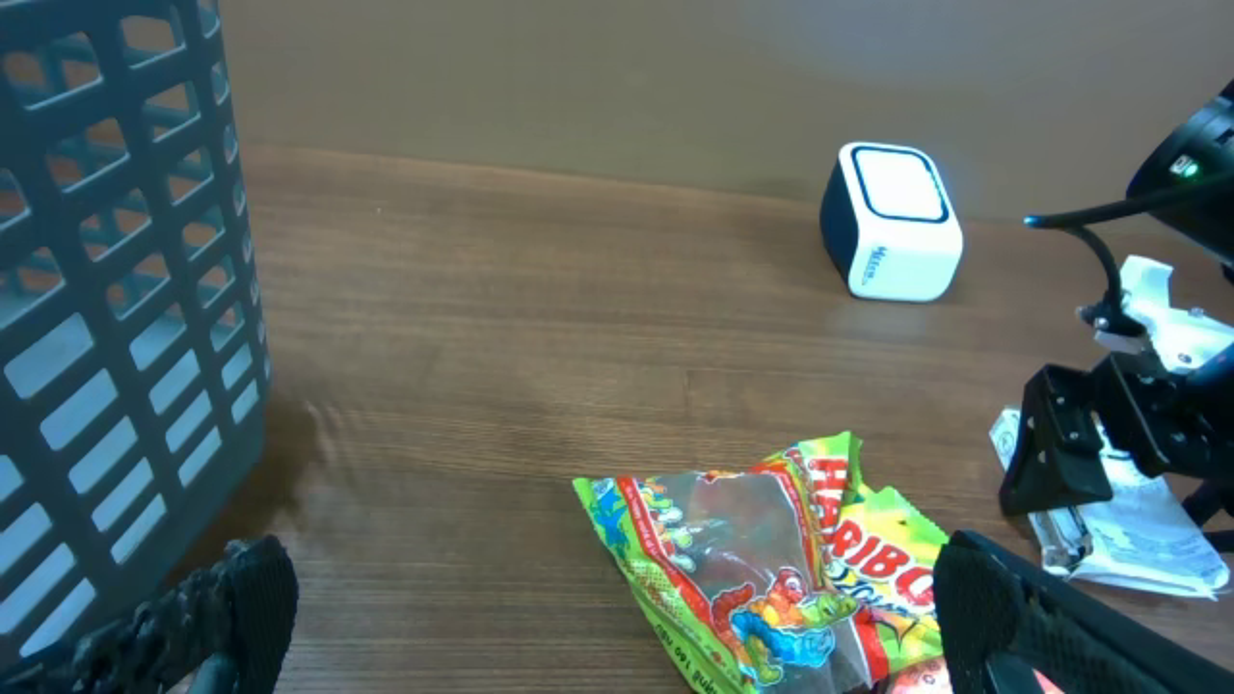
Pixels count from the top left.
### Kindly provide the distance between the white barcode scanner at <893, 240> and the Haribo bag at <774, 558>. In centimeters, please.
31.1 cm.

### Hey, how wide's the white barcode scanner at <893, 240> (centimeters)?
11.1 cm.

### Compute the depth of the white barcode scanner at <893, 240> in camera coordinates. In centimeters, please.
48.1 cm.

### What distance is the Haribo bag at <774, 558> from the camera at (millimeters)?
267 mm.

